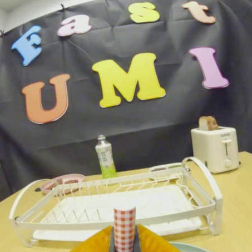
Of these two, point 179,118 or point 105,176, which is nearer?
point 105,176

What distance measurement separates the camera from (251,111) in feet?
2.819

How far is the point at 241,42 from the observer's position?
0.868 m

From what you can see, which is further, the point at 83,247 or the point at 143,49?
the point at 143,49

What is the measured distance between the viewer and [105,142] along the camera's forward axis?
0.693m

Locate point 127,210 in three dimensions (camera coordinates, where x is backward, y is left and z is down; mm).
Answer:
(-98, -1, 59)

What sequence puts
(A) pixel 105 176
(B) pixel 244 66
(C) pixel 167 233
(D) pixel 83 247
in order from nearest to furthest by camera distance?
1. (D) pixel 83 247
2. (C) pixel 167 233
3. (A) pixel 105 176
4. (B) pixel 244 66

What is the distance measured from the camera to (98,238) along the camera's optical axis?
10.6cm

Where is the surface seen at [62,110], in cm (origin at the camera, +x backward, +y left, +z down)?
(-95.4, 34.9, -10.5)

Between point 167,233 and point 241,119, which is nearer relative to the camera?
point 167,233

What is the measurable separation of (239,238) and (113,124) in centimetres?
81.2

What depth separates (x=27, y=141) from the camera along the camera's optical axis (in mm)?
948

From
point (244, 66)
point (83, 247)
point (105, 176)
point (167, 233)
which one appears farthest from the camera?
point (244, 66)

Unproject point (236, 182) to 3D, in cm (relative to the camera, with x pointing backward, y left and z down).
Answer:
(-45.8, -34.9, 18.5)

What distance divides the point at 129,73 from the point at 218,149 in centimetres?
64.5

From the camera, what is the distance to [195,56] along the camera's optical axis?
0.922 m

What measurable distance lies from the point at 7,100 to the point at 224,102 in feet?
4.253

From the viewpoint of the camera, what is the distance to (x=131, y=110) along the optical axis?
93.5 cm

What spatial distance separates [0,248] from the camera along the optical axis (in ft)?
0.771

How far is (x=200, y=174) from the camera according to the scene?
593 mm

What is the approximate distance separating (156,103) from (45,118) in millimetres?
620

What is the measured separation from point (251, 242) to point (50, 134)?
1.014m

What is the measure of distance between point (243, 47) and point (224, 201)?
43.58 inches
